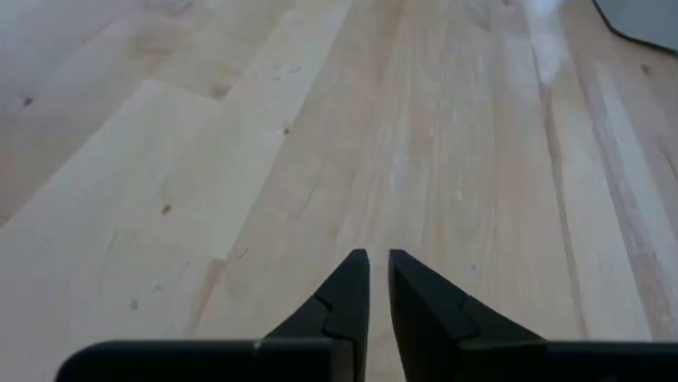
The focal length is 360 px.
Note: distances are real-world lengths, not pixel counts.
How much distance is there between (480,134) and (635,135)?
170mm

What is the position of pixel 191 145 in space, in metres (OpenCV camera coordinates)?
(-0.082, -0.025, 0.204)

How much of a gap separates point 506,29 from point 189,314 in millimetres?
401

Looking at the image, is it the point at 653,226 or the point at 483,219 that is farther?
the point at 653,226

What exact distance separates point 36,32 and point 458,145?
11.06 inches

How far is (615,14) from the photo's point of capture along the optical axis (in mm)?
451

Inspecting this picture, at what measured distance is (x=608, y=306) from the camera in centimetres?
20.6

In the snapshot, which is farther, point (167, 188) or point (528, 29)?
point (528, 29)

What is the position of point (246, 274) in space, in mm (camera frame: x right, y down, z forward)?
(-43, 39, 169)

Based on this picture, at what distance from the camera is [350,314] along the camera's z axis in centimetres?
6.7

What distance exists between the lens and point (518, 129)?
284mm

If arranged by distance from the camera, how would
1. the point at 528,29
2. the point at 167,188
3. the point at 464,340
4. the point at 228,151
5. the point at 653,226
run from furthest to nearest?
the point at 528,29 > the point at 653,226 > the point at 228,151 > the point at 167,188 > the point at 464,340

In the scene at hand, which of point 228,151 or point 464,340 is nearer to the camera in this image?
point 464,340

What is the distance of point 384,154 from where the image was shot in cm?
23.5

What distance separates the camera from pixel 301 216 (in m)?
0.194

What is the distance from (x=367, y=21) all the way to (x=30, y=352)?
1.040 ft

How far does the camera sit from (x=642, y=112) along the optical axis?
0.349 m

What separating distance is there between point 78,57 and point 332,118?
15.9 centimetres

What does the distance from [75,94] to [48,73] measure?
0.023 m

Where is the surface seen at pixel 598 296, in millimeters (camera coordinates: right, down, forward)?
(153, 62, 209)

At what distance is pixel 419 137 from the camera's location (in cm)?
25.2

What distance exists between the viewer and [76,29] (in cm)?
23.5

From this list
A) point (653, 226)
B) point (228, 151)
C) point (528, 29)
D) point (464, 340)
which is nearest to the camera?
point (464, 340)
